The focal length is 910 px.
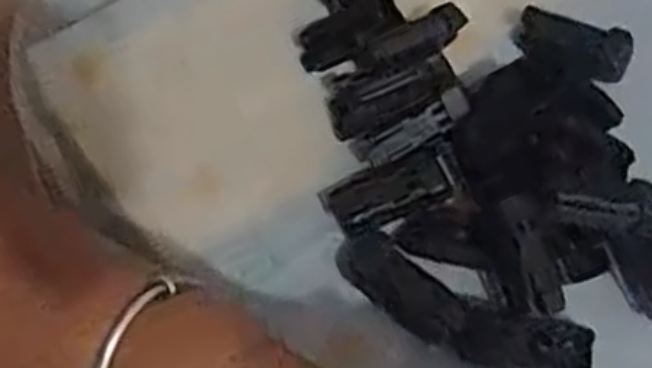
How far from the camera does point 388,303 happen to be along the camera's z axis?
1.143ft

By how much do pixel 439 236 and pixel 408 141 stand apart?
41 millimetres

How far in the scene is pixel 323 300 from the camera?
350 mm

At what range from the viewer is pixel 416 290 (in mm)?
348

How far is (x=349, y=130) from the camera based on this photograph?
38.5 cm

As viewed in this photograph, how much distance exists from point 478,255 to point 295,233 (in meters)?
0.072

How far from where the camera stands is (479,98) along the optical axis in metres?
0.374

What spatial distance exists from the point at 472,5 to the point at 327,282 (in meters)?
0.153

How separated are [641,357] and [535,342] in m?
0.040

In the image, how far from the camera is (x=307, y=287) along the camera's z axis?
35.1cm

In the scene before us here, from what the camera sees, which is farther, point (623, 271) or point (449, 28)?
point (449, 28)

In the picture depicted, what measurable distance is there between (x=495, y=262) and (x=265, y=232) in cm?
9.0

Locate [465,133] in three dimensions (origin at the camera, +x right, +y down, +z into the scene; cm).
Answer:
(5.6, -2.0, 36.9)

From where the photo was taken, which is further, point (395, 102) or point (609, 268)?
point (395, 102)

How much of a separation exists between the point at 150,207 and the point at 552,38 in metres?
0.184

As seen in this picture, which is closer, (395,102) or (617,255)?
(617,255)

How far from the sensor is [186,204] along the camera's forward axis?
1.198 feet

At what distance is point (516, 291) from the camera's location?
0.341 meters

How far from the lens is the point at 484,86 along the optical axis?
14.81 inches

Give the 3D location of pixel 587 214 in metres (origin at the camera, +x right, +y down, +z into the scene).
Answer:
(0.097, 0.011, 0.343)

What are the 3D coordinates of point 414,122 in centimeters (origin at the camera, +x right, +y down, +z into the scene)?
(3.6, -2.5, 37.2)
